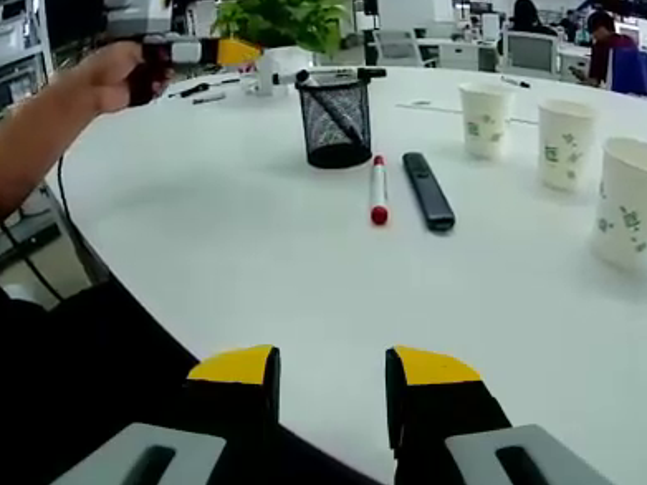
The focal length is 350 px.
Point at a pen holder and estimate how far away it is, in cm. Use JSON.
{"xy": [336, 123], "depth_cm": 38.2}
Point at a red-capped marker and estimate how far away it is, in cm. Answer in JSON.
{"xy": [381, 214], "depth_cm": 28.2}
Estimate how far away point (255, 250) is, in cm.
27.2
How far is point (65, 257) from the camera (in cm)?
172.1
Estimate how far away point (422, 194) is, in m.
0.30
